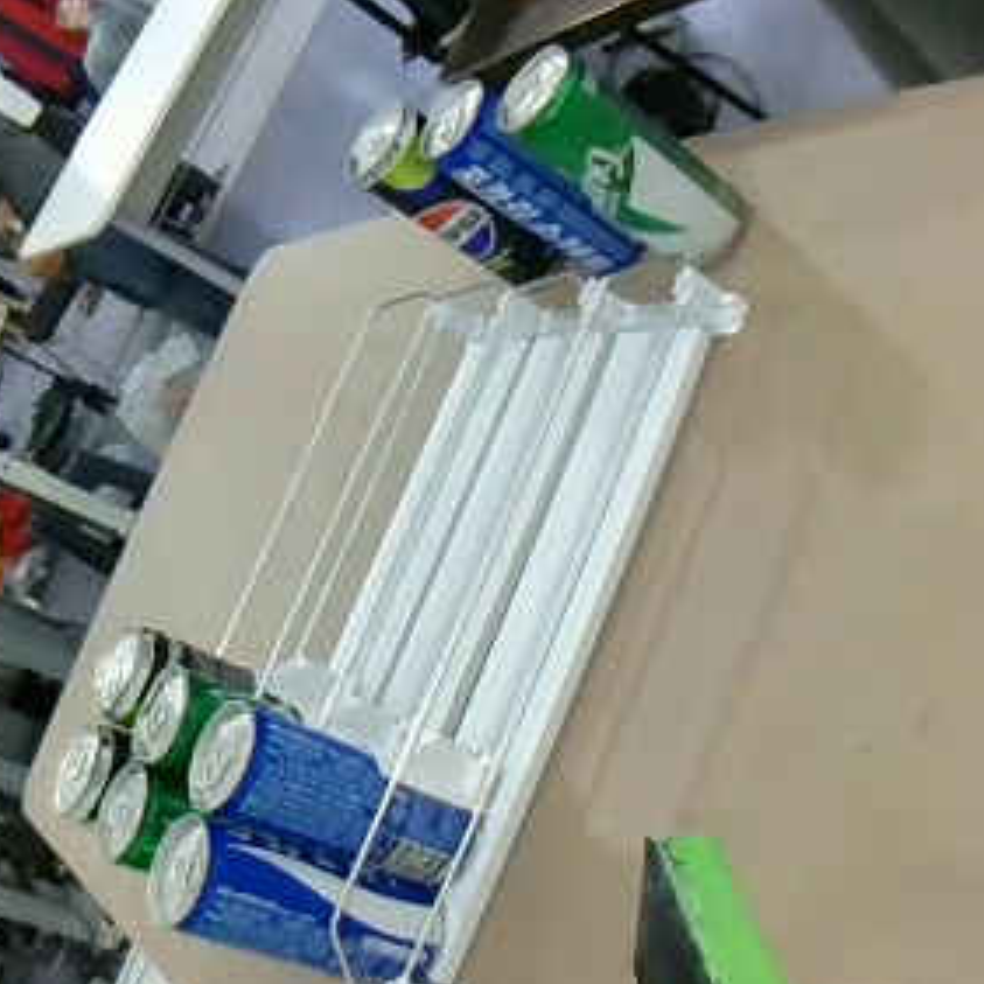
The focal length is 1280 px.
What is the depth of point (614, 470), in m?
0.62
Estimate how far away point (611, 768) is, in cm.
54.9
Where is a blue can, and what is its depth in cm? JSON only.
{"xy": [467, 145], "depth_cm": 63.5}
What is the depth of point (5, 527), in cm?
356.2
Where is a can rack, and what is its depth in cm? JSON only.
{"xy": [460, 600], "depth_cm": 68.8}
